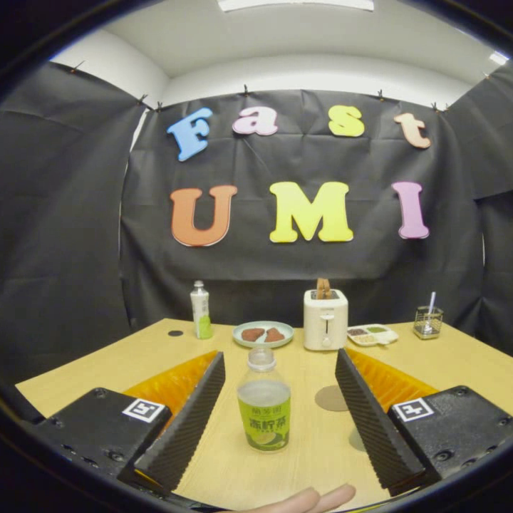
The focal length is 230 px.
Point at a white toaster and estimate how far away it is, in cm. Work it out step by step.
Position in the image: (325, 318)
Endpoints: (303, 319), (347, 319)
Size in pixels = 347 − 303 = 44 px
Real size ≈ 11.4 cm
Depth = focal length × real size ÷ size in pixels = 230 × 11.4 ÷ 44 = 59.6 cm
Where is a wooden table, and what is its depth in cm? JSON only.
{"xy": [462, 360], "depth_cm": 37.6}
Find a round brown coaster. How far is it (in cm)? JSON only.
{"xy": [331, 398], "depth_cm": 33.2}
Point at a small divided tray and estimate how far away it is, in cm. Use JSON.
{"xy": [372, 334], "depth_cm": 62.8}
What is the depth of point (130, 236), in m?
0.790
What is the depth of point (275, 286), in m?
0.840
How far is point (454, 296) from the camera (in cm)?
84.2
